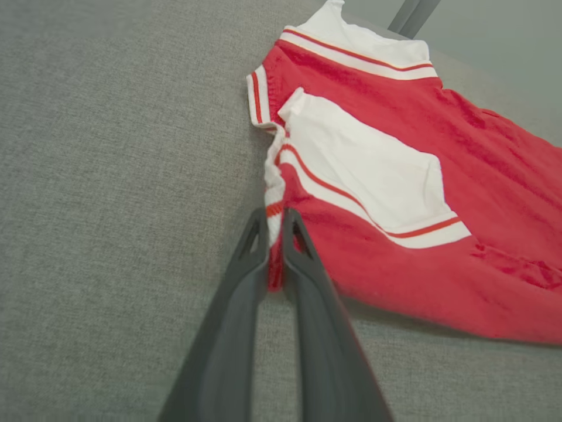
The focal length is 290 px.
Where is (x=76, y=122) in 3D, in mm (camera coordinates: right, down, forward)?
(-118, -51, 154)

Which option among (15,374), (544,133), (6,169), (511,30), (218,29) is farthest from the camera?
(511,30)

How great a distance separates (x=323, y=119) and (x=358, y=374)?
177 mm

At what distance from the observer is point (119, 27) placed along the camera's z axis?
19.9 cm

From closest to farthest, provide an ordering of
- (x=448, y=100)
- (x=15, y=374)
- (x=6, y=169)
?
(x=15, y=374) < (x=6, y=169) < (x=448, y=100)

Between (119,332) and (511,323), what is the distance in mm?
229

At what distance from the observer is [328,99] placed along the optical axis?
0.23 m

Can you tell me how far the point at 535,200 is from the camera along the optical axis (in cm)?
26.0

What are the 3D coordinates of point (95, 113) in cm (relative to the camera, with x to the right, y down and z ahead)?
(-11.1, -5.9, 16.0)

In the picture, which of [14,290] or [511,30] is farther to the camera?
[511,30]

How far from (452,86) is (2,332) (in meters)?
0.43

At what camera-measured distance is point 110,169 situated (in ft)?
0.49

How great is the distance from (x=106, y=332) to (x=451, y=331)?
0.19 meters

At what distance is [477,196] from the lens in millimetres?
242

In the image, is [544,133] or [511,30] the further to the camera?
[511,30]

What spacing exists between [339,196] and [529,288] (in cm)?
15.0

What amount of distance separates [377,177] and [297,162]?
0.07 m

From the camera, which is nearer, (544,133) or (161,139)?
(161,139)

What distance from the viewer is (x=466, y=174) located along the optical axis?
251mm

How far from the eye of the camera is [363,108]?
24.1cm

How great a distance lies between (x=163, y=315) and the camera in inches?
5.25

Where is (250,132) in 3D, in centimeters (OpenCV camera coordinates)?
(-2.1, -5.3, 19.1)

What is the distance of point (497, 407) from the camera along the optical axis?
0.17 metres
